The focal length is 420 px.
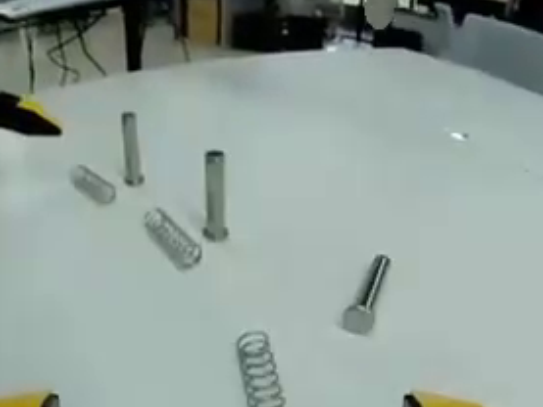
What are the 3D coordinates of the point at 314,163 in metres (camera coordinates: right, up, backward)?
(0.041, 0.038, -0.393)

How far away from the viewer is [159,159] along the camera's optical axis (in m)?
0.379

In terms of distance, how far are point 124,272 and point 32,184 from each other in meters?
0.161

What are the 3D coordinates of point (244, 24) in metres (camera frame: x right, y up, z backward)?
(-0.295, 2.280, -4.933)

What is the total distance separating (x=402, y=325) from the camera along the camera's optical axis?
0.215m

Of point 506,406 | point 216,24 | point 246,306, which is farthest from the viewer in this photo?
point 216,24

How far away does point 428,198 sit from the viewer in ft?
1.155

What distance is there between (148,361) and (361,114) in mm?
454

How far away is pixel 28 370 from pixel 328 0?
5.507 meters

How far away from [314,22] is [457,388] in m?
5.191

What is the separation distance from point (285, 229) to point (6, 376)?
201 mm

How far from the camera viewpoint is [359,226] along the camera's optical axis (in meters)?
0.303

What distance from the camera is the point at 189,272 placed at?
24.2cm

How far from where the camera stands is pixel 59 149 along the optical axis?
39.2 centimetres

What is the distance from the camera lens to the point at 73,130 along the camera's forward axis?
439 mm

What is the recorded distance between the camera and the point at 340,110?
557 millimetres

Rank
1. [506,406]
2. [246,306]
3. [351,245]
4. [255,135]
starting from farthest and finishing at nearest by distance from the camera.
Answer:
[255,135] → [351,245] → [246,306] → [506,406]

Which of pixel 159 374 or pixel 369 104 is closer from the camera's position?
pixel 159 374

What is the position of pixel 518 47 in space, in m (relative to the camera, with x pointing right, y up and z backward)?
(0.738, 0.456, -1.005)

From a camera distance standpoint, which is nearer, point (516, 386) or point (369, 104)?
point (516, 386)

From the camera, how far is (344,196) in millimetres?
340

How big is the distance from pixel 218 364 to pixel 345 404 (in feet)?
0.206

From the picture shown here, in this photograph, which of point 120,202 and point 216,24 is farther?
point 216,24
